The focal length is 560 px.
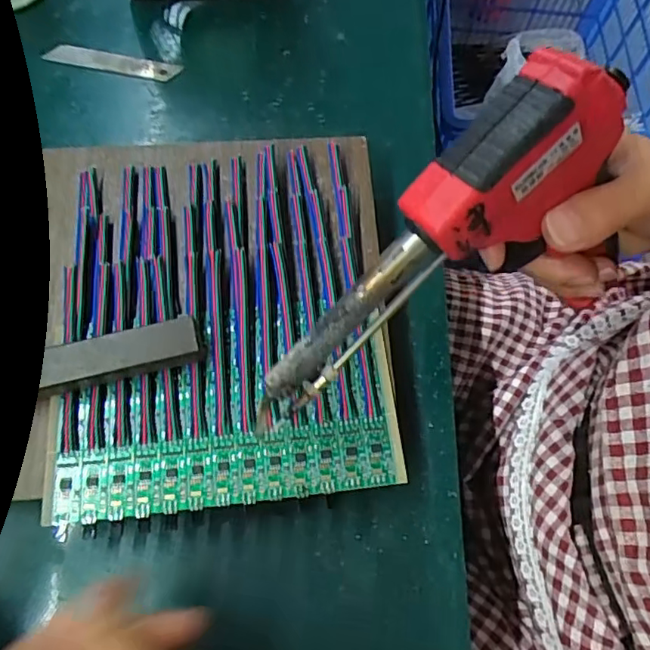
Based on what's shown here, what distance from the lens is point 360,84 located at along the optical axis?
40.6 cm

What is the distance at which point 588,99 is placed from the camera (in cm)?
19.6

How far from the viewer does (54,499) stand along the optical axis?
253 mm

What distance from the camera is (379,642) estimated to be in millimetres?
259

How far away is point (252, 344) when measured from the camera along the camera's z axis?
11.21 inches

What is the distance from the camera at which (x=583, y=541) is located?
0.31 m

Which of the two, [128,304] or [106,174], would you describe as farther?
[106,174]

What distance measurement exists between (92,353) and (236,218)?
0.10 m

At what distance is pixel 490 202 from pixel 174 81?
0.29m

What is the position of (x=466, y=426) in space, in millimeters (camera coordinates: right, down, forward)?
(104, 74, 409)

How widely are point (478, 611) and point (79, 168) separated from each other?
353mm

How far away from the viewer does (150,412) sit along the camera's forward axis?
0.890 feet

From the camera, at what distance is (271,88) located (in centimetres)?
40.1

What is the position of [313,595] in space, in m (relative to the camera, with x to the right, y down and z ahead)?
(-0.006, 0.130, 0.269)

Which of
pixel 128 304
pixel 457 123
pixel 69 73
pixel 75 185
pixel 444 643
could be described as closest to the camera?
pixel 444 643

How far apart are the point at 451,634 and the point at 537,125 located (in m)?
0.23

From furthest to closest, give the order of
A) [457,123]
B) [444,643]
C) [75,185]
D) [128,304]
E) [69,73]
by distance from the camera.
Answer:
[457,123]
[69,73]
[75,185]
[128,304]
[444,643]

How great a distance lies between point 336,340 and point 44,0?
1.337ft

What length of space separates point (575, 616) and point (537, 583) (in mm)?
25

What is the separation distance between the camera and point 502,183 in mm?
201

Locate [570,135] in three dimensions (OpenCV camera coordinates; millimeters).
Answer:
(89, -69, 204)

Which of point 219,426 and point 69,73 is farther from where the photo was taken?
point 69,73

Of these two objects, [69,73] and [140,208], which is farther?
[69,73]
